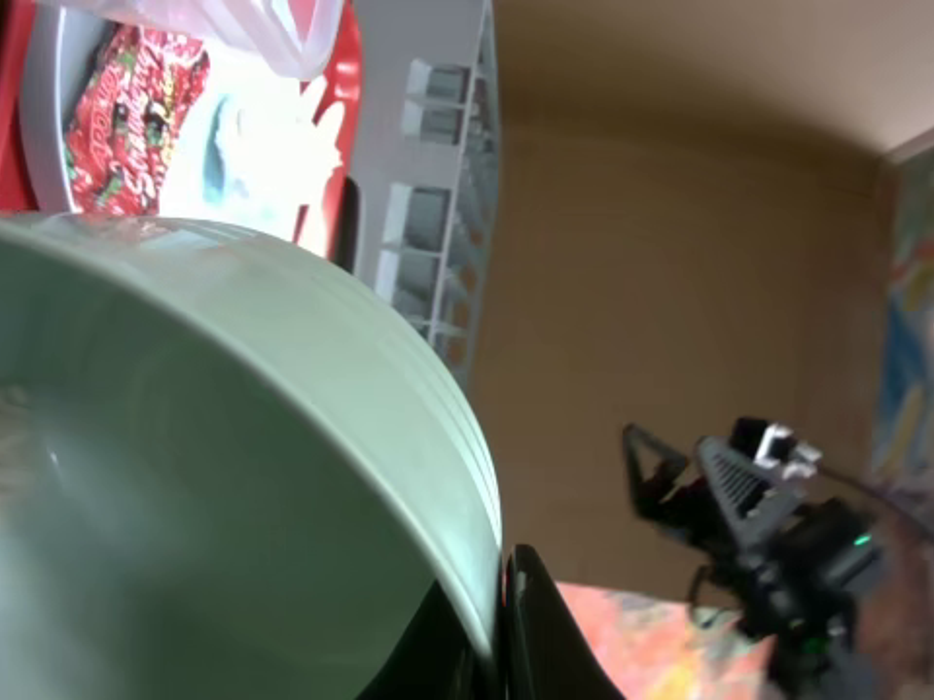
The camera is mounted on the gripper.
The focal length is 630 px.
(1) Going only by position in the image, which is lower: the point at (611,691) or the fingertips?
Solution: the point at (611,691)
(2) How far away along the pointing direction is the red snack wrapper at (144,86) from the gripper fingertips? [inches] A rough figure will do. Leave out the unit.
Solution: 7
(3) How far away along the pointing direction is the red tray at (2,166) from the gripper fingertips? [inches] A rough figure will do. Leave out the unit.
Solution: 4
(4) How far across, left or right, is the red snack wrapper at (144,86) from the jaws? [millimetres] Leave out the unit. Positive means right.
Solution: -127
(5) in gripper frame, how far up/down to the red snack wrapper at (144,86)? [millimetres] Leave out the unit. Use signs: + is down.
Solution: -59
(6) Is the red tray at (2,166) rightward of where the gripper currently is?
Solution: no
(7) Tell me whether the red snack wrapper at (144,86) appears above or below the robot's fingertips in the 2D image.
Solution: above
